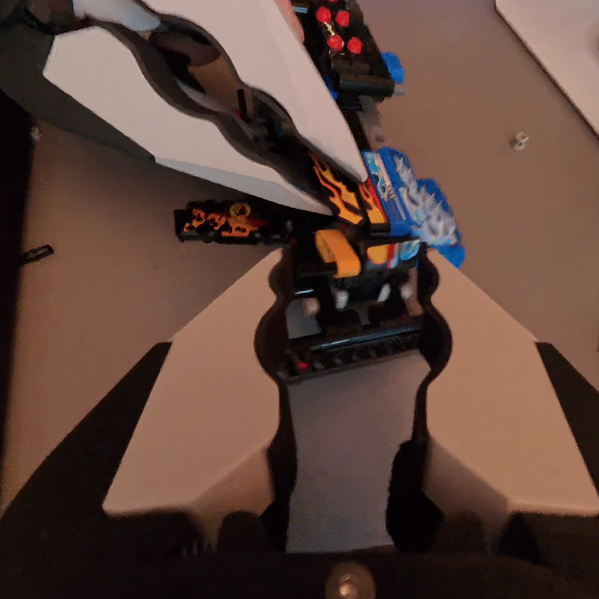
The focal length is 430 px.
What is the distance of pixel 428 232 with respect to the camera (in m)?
0.148

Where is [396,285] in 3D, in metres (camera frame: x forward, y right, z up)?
(0.162, 0.040, 0.006)

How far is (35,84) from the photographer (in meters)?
0.152

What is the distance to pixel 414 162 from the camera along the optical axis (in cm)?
24.8

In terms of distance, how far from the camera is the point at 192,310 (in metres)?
0.217

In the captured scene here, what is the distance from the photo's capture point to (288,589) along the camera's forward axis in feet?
0.165

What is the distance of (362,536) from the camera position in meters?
0.164

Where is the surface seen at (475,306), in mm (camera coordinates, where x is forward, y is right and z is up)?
(98, 44, -2)

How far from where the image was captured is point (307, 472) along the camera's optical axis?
0.177 m

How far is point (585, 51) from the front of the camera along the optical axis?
0.277 meters

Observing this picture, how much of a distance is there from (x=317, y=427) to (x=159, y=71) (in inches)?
5.77

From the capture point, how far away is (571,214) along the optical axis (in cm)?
22.1

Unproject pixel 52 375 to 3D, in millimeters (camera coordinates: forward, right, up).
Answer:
(209, -107, -34)
